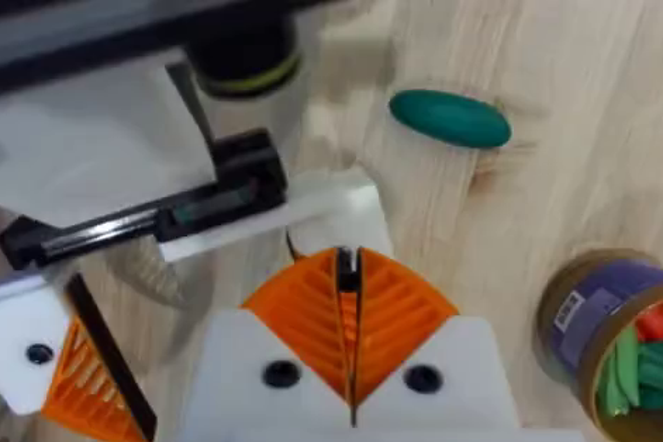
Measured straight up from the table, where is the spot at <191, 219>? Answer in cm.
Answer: about 19.7 cm
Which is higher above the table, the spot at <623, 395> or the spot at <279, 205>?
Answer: the spot at <279, 205>
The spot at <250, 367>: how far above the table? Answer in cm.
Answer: about 28.9 cm
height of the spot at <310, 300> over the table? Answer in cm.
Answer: about 26.6 cm
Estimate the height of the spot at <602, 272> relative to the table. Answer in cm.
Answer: about 4.1 cm
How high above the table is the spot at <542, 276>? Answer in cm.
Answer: about 0.0 cm
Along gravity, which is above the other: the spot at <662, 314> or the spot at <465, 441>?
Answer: the spot at <465, 441>
